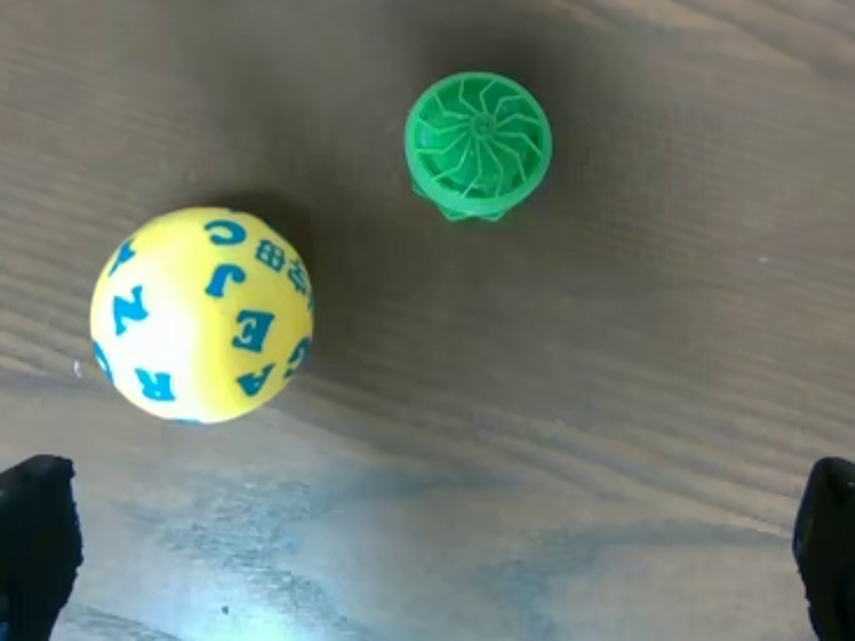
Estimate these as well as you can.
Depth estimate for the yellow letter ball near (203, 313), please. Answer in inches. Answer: 8
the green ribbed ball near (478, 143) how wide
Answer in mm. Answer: 51
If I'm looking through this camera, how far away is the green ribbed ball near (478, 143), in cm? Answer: 26
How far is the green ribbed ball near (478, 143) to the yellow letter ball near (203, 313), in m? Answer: 0.11
